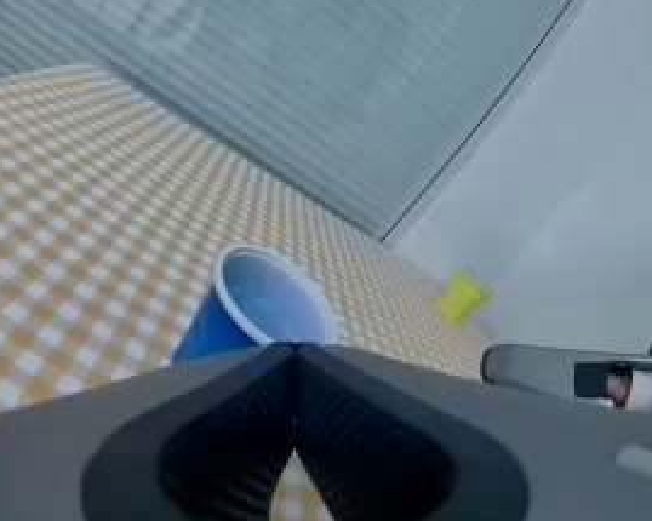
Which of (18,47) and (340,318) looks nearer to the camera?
(340,318)

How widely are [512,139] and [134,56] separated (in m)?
0.677

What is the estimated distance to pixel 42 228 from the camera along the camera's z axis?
0.194 meters

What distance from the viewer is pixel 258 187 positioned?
0.500m

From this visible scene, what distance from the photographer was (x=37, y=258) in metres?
0.179

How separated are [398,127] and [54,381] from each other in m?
0.603

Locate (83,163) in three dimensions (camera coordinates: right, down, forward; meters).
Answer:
(-0.208, -0.076, 0.266)

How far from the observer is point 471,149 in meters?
0.629

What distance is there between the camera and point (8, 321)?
0.474 ft

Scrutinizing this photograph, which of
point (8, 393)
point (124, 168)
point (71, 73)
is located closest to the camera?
point (8, 393)

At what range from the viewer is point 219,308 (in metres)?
0.163

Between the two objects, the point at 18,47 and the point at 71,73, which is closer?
the point at 71,73

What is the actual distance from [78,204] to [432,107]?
570 mm

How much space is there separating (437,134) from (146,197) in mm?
517

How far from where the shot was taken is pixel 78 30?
17.02 inches

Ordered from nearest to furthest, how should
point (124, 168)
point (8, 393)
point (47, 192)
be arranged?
point (8, 393) < point (47, 192) < point (124, 168)

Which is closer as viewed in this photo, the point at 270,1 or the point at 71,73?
the point at 71,73

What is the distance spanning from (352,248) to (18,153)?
45.0 cm

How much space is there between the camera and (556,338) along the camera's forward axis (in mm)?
620

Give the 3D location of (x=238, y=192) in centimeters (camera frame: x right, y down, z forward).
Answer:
(-10.9, -8.3, 44.3)

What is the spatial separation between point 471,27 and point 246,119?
42.5 cm

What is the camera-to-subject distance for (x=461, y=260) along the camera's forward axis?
727mm

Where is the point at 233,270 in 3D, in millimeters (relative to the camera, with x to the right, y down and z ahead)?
(-50, 6, 199)
